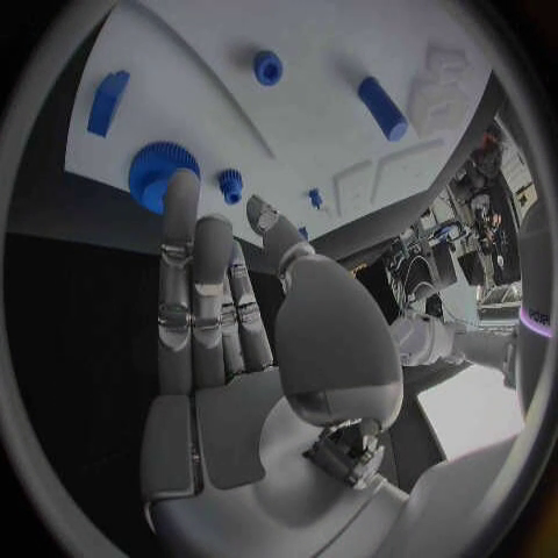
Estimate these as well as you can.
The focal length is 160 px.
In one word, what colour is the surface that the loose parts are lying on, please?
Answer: White
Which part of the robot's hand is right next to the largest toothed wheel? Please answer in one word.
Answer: Finger
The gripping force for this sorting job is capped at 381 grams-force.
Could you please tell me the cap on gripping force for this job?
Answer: The gripping force is capped at 381 grams-force.
Checking: how far is the blue gear near column 162, row 173 from my camera right now?
Answer: Estimated at 8.6 cm.
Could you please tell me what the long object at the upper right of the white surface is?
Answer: A blue cylinder
What's the range from the camera to the smaller gear near column 231, row 181?
Answer: Approximately 12.3 cm.
